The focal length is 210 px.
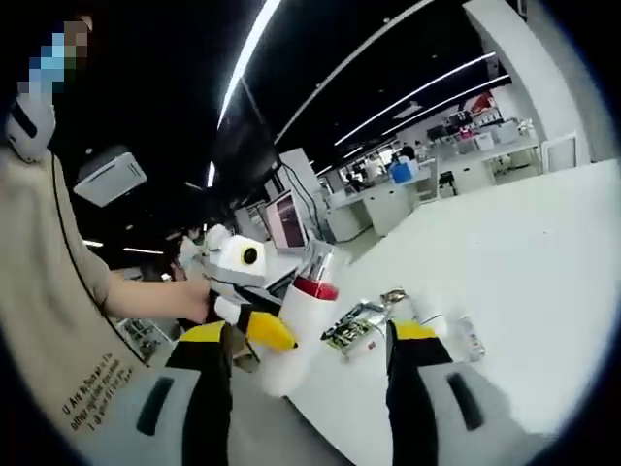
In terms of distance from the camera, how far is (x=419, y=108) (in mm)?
4198

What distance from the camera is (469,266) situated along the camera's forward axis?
1.272 ft

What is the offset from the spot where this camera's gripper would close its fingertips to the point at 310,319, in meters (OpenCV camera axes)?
(-0.009, 0.022, 0.044)

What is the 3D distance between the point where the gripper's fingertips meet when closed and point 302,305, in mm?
53

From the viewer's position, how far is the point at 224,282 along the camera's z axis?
9.29 inches

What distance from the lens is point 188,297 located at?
249mm

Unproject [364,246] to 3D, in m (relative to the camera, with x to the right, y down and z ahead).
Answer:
(0.940, 0.216, 3.321)

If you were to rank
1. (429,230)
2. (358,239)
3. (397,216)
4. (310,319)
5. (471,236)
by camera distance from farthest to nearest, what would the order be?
1. (358,239)
2. (397,216)
3. (429,230)
4. (471,236)
5. (310,319)

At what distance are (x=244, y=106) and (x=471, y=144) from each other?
412.7 cm

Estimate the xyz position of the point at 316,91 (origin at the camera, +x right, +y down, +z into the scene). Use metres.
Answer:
(0.144, -2.293, 2.744)

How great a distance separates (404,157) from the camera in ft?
9.713

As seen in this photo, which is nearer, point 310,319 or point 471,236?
point 310,319

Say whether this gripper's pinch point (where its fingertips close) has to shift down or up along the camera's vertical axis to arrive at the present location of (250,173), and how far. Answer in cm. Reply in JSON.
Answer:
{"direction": "up", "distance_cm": 27.1}

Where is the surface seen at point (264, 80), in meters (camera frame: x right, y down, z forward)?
(-0.598, -2.103, 2.188)

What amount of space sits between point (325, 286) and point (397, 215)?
2917 millimetres

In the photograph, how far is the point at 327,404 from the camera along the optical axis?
24.9 cm

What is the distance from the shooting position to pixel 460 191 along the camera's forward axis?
72.55 inches

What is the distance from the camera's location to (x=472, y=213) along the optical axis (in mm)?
631

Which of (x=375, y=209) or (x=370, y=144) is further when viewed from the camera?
(x=370, y=144)

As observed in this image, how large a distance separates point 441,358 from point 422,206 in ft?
4.132

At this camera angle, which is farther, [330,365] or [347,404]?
[330,365]

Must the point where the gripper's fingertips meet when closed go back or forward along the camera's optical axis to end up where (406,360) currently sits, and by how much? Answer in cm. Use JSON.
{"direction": "back", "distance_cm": 6.9}

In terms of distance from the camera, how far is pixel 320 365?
1.169 feet

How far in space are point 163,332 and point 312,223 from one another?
3.868 metres

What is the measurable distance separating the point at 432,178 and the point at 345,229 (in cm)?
227.3

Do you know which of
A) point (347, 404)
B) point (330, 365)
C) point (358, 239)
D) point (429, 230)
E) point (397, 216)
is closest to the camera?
point (347, 404)

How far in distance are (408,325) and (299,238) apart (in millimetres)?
686
